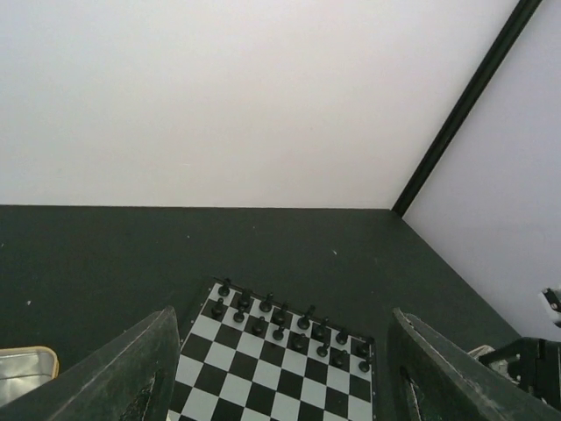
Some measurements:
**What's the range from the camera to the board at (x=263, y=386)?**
41.4 centimeters.

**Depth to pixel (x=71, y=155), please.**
It's about 54.4 centimeters away.

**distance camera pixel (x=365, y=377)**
Around 47.0 centimeters.

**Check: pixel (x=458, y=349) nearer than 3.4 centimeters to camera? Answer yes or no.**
no

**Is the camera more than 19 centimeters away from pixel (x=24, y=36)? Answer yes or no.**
yes

